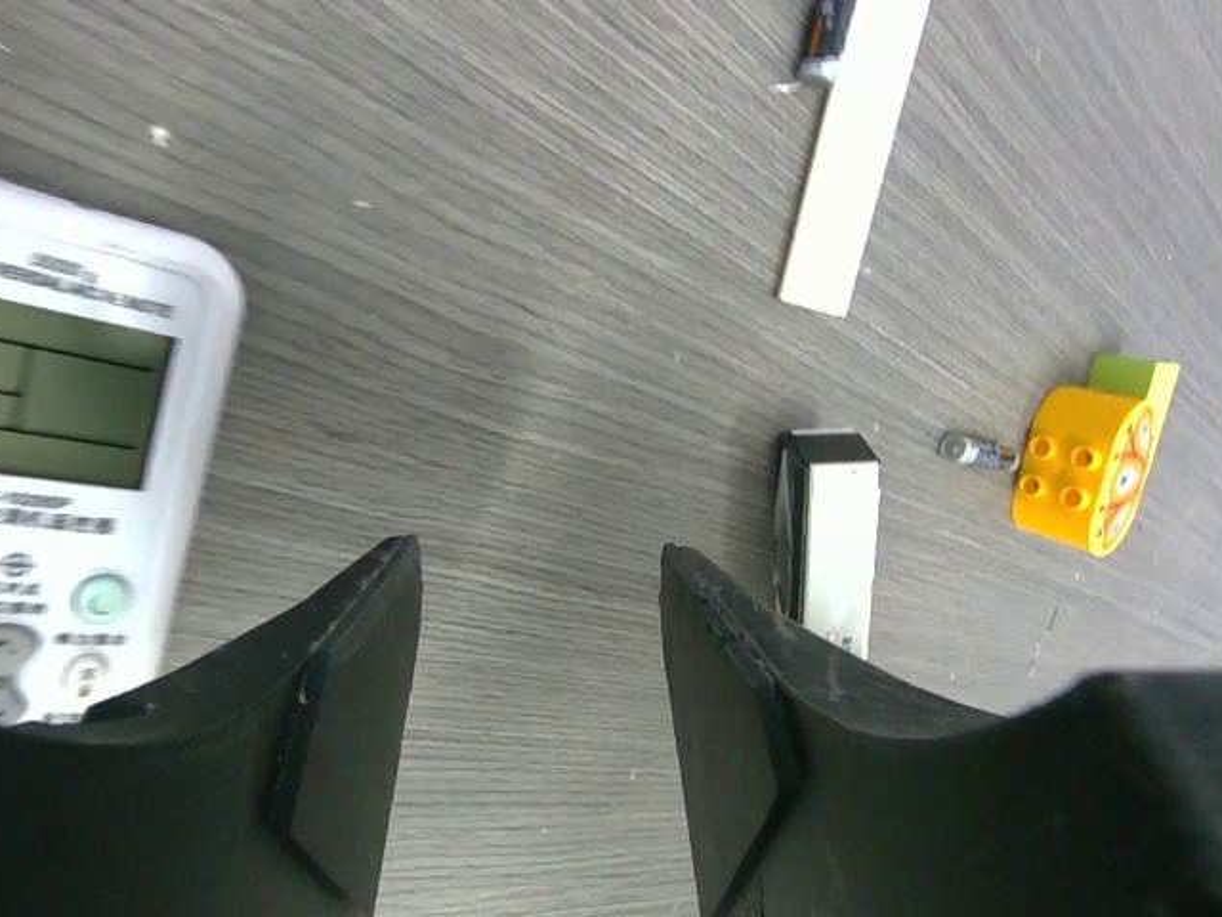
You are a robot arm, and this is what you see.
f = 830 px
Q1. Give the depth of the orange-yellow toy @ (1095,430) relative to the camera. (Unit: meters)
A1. 0.316 m.

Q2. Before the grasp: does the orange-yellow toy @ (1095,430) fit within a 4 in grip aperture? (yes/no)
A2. Yes.

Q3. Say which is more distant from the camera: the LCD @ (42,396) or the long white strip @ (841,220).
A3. The long white strip.

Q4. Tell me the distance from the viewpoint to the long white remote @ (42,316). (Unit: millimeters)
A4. 117 mm.

